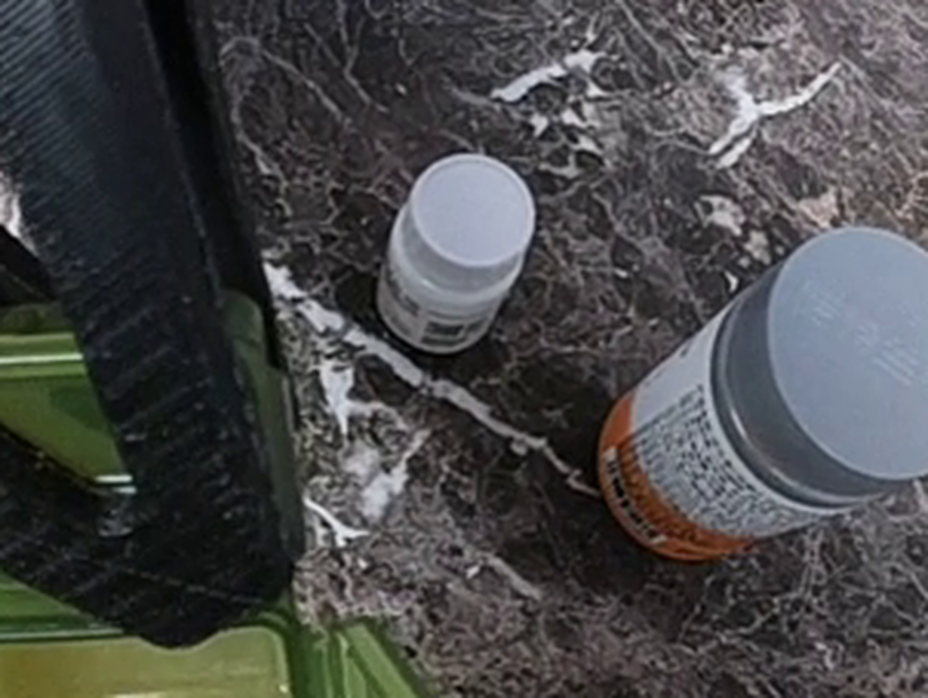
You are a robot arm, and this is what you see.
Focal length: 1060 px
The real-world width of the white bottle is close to 31 mm.
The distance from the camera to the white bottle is 237 mm.
